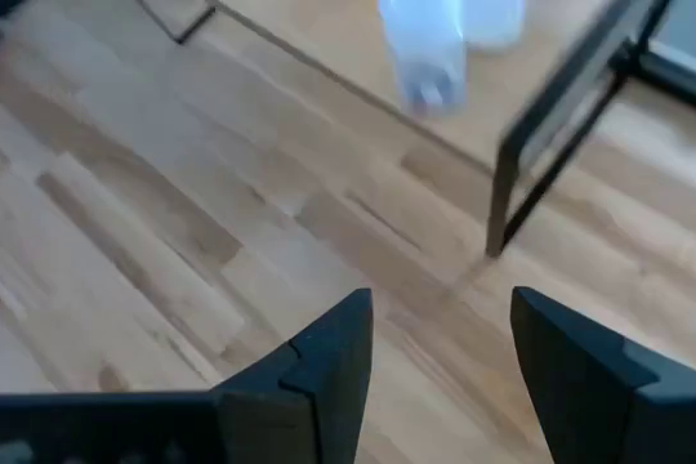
- How would the gripper need to translate, in its own coordinates, for its tips to touch the black frame rail seen at [628, 21]? In cm, please. Digits only. Count right and down and forward as positive.
= [8.5, -7.8, 10.5]
